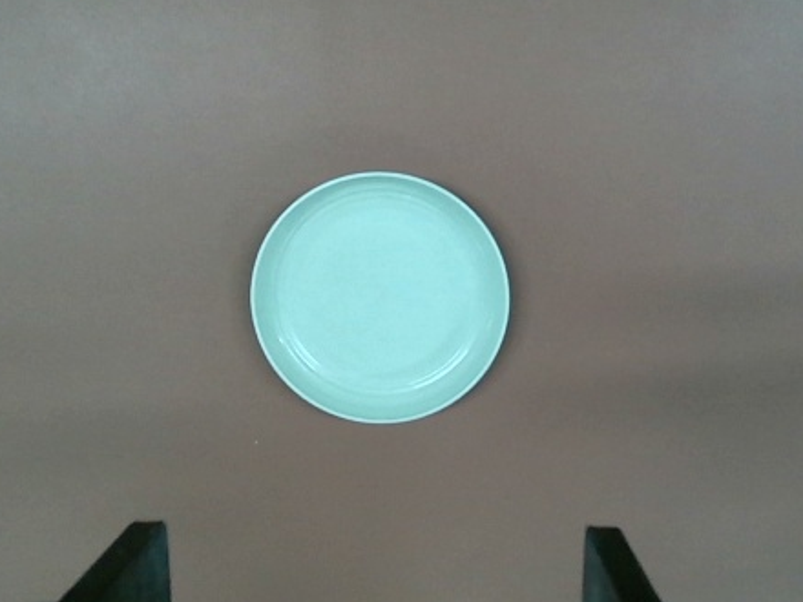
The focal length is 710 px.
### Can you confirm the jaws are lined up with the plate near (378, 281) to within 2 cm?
No

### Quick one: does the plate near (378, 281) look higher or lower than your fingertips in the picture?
Higher

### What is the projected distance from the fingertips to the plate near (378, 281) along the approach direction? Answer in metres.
0.402 m

